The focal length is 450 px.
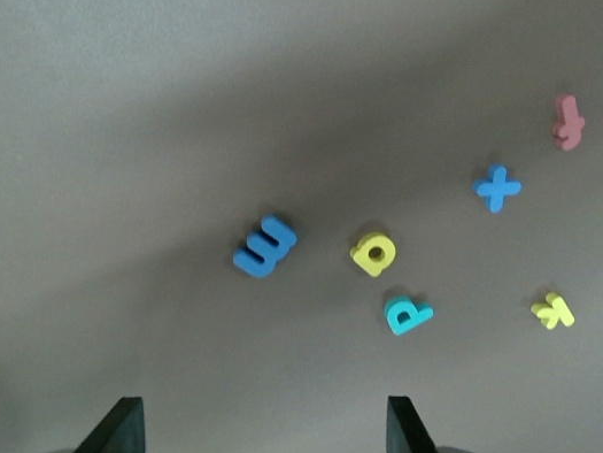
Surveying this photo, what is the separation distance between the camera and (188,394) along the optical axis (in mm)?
304

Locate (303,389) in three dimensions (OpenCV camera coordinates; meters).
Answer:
(0.002, 0.119, 0.321)

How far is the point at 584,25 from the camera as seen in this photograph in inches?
10.20

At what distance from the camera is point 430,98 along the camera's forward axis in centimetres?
25.8

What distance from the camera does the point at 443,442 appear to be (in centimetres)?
37.3

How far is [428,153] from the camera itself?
271 millimetres

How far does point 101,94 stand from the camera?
0.224m

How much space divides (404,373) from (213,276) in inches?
6.56

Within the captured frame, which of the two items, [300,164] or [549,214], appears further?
[549,214]

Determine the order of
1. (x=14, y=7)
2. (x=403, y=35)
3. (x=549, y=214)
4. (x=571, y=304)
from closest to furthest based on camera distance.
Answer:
(x=14, y=7) → (x=403, y=35) → (x=549, y=214) → (x=571, y=304)

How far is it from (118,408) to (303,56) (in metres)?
0.186

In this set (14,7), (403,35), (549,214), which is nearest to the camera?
(14,7)

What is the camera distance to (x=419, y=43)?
245mm

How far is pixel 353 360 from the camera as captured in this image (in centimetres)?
32.0

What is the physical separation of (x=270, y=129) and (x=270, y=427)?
0.220 meters

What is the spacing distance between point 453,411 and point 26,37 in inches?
15.01

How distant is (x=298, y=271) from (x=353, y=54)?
0.132 m

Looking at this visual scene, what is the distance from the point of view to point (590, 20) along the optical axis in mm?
259

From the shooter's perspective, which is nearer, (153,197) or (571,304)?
(153,197)

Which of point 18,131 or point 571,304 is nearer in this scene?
point 18,131

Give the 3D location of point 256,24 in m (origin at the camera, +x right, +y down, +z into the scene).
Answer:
(-0.023, -0.101, 0.226)

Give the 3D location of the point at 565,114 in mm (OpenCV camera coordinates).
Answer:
(159, -67, 270)

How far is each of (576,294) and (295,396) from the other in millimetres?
225
